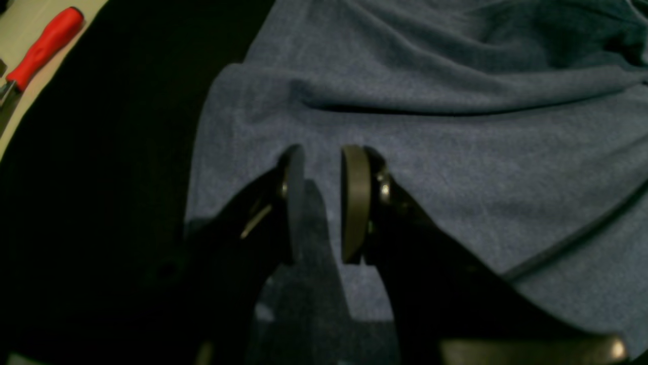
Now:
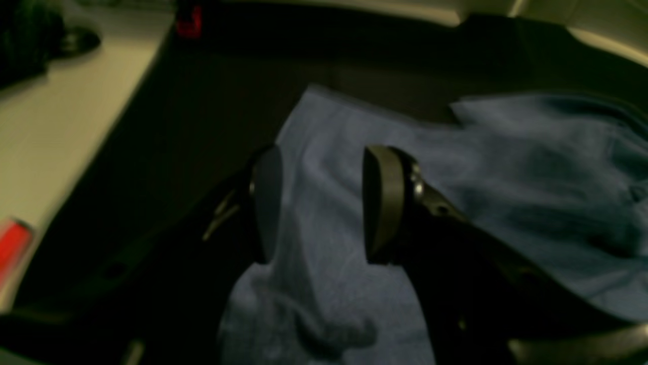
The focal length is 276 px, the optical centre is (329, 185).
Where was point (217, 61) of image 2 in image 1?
out of view
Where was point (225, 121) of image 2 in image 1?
out of view
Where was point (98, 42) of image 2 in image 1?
out of view
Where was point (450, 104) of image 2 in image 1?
out of view
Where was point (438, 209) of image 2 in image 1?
on the gripper
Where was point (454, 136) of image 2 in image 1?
out of view
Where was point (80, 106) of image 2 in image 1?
out of view
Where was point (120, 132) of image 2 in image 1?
out of view
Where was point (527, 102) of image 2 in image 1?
out of view
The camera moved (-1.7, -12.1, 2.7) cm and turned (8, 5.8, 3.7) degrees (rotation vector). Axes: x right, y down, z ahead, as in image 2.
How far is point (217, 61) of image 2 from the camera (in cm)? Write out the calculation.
In image 1: out of view, so can't triangulate
Estimated depth ≈ 31.3 cm
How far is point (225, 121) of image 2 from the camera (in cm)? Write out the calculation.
In image 1: out of view, so can't triangulate
Estimated depth ≈ 26.5 cm
